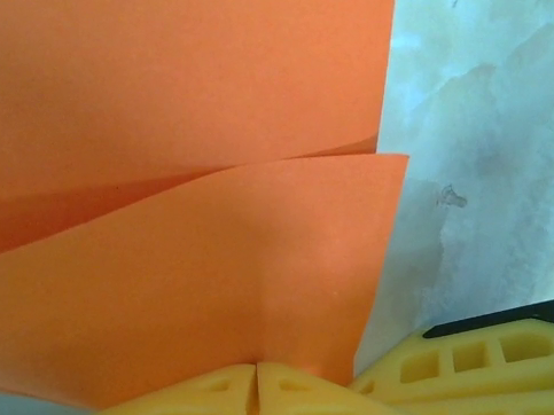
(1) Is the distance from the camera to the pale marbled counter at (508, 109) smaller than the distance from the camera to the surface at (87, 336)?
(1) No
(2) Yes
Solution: (1)
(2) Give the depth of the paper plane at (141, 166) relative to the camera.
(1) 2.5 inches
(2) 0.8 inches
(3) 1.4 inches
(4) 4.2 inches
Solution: (1)
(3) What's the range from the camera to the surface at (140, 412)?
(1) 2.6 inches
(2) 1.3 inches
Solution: (1)
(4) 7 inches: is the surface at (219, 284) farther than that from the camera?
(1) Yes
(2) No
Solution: (2)
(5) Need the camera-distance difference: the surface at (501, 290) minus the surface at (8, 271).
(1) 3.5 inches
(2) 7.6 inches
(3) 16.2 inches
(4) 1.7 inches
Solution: (1)
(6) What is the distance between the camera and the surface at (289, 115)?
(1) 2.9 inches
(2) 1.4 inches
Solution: (1)
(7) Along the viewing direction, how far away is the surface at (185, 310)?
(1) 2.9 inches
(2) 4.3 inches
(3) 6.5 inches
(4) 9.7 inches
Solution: (1)
